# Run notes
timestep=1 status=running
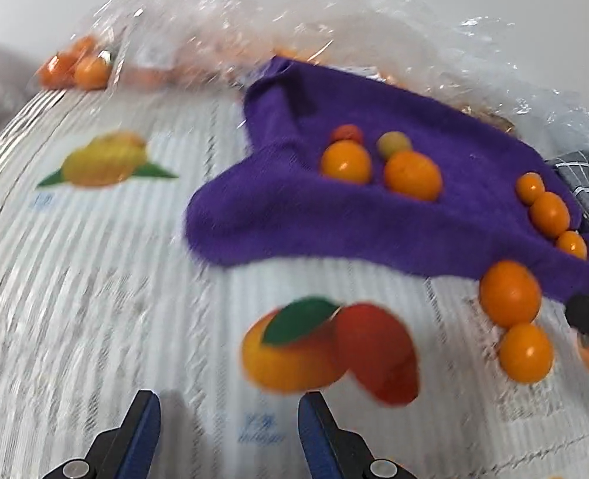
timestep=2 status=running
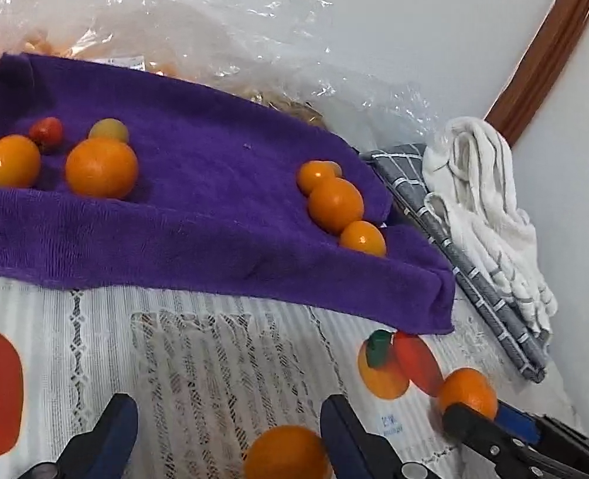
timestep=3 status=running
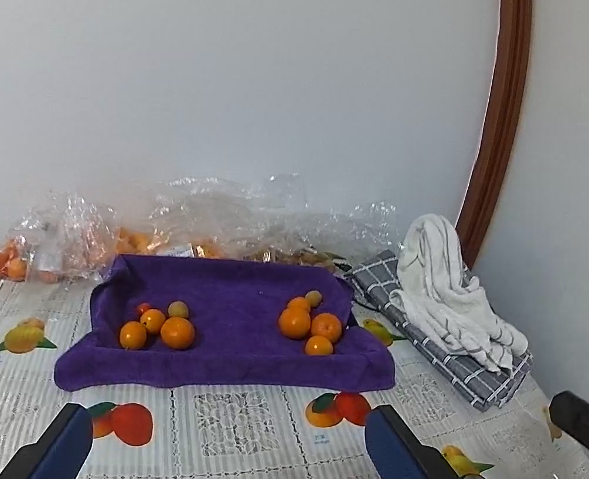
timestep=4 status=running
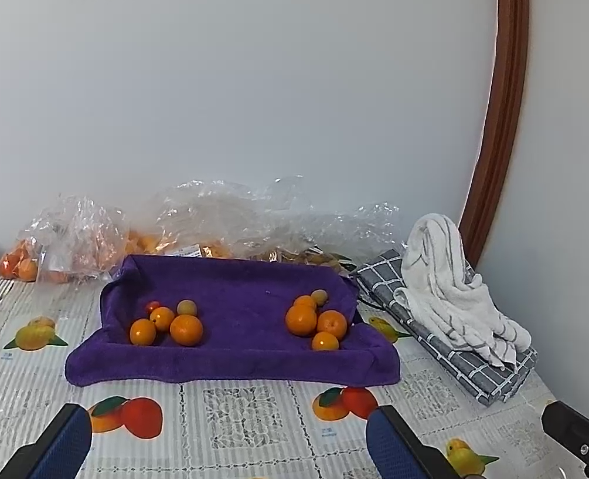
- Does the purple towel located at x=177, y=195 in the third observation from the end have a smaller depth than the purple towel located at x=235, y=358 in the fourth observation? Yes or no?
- yes
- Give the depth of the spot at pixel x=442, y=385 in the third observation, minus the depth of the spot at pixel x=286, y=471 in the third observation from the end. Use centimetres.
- 34.3 cm
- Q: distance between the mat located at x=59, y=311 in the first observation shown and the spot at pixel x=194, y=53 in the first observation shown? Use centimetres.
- ~25.0 cm
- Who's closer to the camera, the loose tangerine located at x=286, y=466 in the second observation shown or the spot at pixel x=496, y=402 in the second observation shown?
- the loose tangerine located at x=286, y=466 in the second observation shown
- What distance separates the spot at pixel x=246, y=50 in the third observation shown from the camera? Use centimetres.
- ~53.9 cm
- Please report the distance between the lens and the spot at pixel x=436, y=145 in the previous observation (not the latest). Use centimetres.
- ~71.3 cm
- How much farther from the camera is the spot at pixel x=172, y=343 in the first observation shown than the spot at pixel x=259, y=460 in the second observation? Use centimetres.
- 2.8 cm
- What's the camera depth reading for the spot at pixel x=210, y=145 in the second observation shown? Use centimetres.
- ~28.9 cm
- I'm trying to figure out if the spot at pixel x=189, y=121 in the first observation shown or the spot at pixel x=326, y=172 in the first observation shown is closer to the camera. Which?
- the spot at pixel x=326, y=172 in the first observation shown
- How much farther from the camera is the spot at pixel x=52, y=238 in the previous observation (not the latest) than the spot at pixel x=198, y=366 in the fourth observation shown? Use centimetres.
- 8.6 cm
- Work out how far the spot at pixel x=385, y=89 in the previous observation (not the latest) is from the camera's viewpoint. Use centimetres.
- ~63.2 cm
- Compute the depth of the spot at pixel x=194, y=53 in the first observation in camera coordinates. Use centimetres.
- ~28.1 cm
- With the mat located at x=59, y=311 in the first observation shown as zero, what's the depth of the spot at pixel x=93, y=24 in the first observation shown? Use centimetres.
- ~13.3 cm
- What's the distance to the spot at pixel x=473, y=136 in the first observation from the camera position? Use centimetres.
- ~35.7 cm
